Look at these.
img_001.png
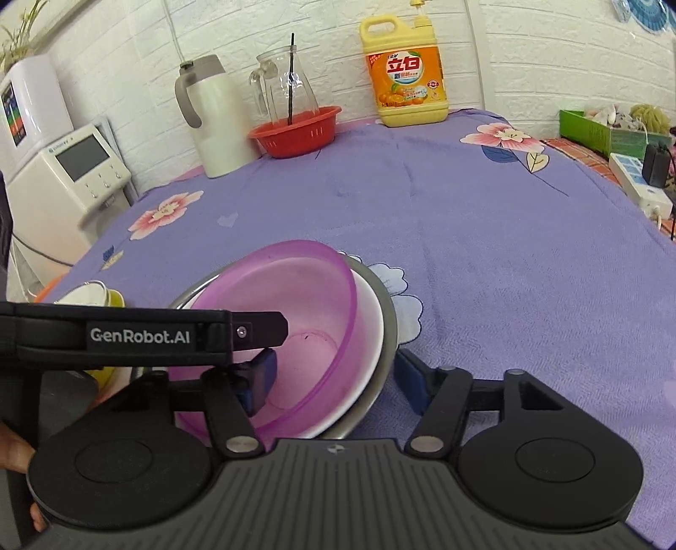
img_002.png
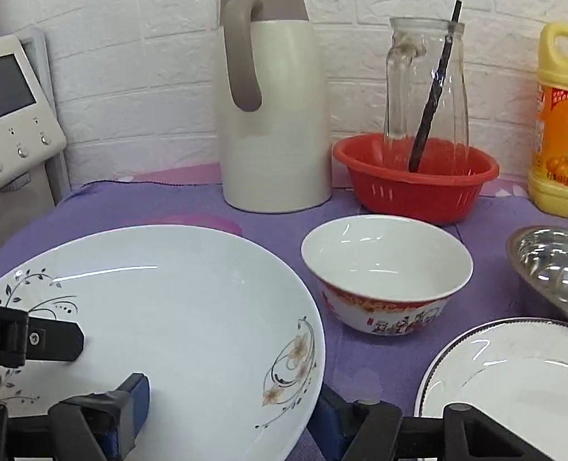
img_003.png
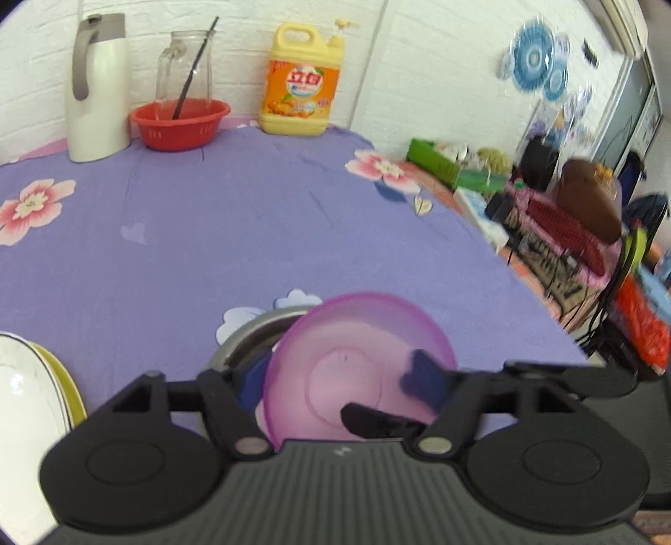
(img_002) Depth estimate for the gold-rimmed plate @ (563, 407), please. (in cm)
18.7 cm.
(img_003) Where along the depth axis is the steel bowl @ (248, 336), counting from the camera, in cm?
18.4 cm.
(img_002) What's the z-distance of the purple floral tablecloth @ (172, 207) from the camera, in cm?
48.0 cm.
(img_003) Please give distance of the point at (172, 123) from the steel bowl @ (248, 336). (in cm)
38.6 cm.
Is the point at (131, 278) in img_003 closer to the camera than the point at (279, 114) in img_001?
Yes.
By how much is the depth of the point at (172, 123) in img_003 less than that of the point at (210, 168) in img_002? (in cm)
22.0 cm.
